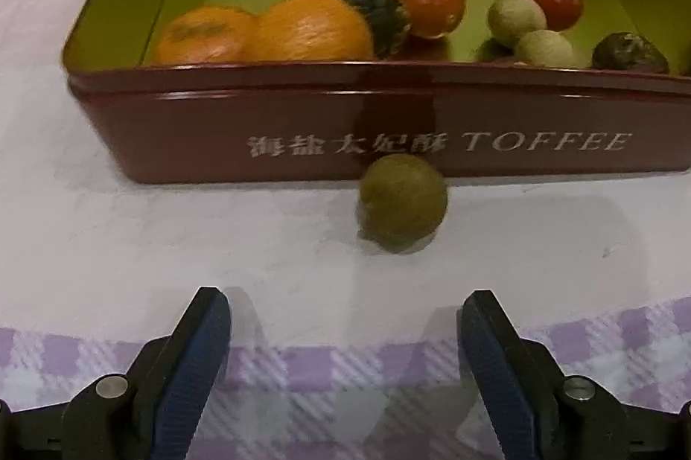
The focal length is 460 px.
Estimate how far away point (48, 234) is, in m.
0.132
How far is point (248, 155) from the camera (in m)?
0.130
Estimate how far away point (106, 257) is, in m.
0.129
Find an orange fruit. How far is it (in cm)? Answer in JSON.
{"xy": [313, 27], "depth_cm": 11.2}
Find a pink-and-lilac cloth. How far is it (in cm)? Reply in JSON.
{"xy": [347, 413], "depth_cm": 10.9}
